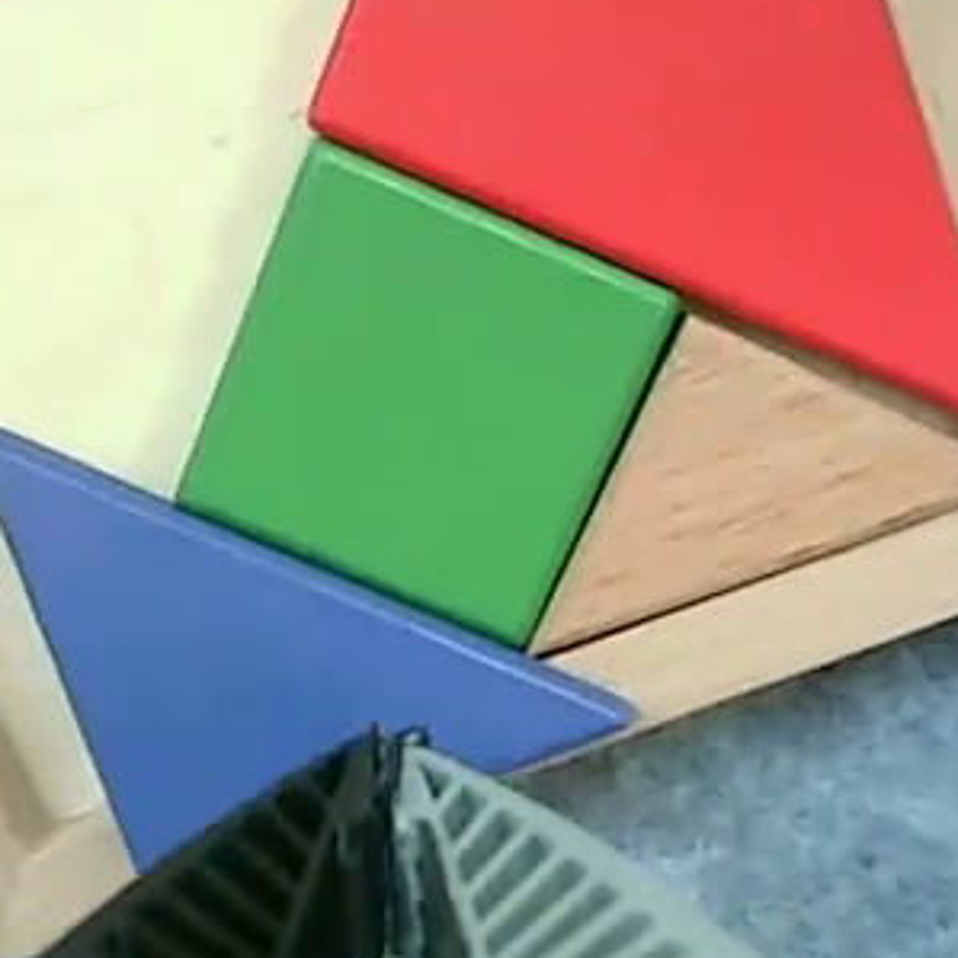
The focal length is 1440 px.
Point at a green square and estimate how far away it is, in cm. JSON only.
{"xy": [437, 376], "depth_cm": 13.0}
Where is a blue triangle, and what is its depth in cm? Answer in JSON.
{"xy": [222, 661], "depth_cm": 13.7}
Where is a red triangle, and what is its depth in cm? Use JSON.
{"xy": [623, 36], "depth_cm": 12.4}
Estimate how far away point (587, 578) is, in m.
0.135
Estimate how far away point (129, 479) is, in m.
0.141
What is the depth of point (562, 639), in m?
0.137
